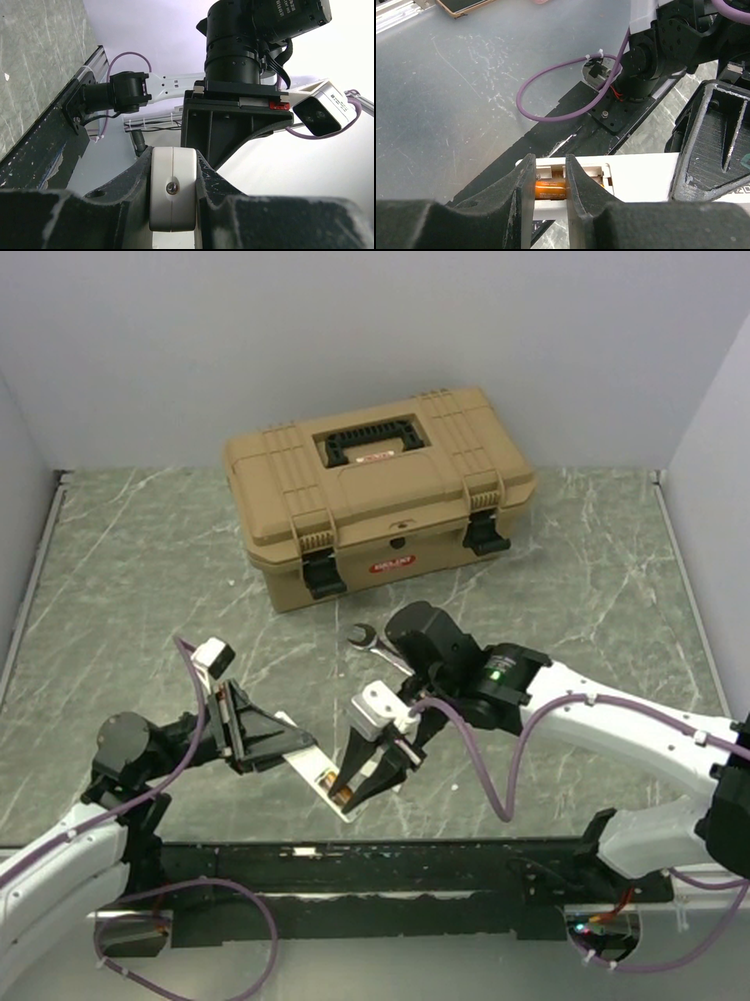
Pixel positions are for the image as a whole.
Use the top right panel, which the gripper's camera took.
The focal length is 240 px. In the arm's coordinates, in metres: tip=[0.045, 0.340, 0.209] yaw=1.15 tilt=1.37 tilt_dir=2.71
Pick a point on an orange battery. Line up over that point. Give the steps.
Orange battery: at (550, 189)
Where the gripper would land: (550, 162)
Offset right in the picture ≈ 0.001 m
Offset up in the picture ≈ -0.018 m
Picture right, in the arm's axes = (cos(yaw), sin(yaw)) = (cos(1.15), sin(1.15)) = (0.408, 0.913)
Picture up, in the arm's axes = (-sin(yaw), cos(yaw)) = (-0.913, 0.408)
Move = offset right · picture right + offset up · picture up = 0.001 · (0.408, 0.913) + (-0.018) · (-0.913, 0.408) = (0.017, -0.006) m
New position = tip + move = (0.045, 0.340) + (0.017, -0.006) = (0.062, 0.334) m
Length of the move = √(0.017² + (-0.006)²) = 0.018 m
Lined up to begin with (within 0.02 m)? 0.018 < 0.02, so yes
